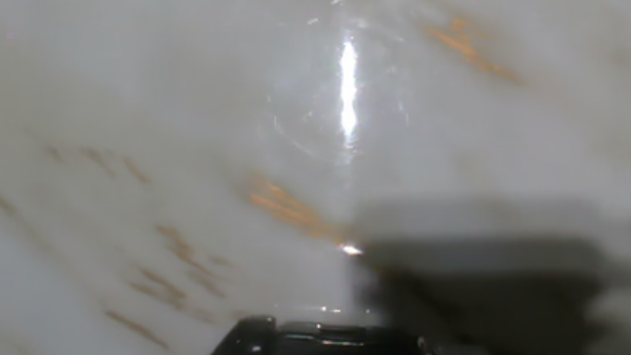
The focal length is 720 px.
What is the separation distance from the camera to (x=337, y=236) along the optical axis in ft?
0.95

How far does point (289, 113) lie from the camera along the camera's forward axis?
0.29 metres

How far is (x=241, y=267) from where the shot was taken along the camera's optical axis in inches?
11.50

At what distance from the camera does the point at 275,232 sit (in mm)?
291

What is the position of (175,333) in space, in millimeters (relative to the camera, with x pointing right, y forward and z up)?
(-56, 294, -63)

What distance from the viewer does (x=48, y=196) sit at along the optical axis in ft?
0.97

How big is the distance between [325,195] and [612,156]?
0.374 ft

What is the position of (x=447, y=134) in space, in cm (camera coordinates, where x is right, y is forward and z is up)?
(5.2, 28.6, 1.7)

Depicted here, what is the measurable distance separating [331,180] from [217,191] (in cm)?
4.6

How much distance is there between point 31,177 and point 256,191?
3.56 inches

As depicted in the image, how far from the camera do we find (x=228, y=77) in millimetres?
291

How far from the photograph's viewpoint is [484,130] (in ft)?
0.94

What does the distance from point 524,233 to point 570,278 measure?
1.01 inches

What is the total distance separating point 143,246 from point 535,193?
0.16 m

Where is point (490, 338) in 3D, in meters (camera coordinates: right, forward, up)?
(0.070, 0.287, -0.064)

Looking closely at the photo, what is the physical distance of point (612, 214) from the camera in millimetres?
283

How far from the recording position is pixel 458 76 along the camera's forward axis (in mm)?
285

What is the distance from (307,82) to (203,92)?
0.137ft
